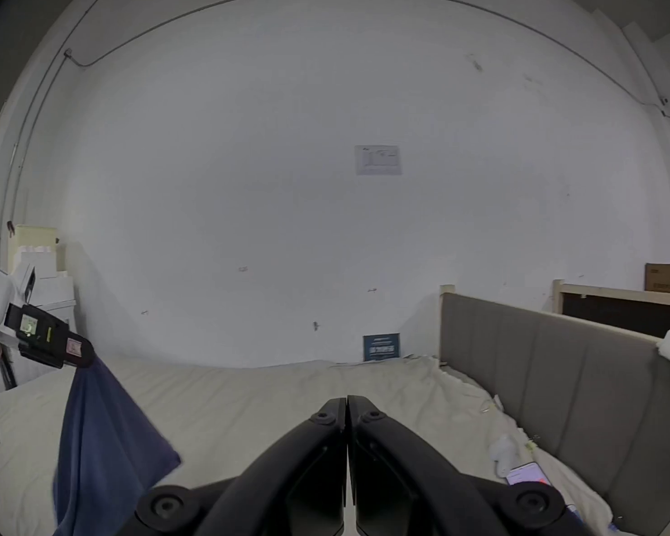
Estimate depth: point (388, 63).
The depth is 1.189 m.
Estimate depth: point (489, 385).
The depth is 0.614 m.
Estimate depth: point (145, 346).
The depth is 1.167 m.
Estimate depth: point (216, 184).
The depth is 1.180 m.
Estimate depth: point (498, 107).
The depth is 1.178 m.
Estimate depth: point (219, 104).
The depth is 1.184 m.
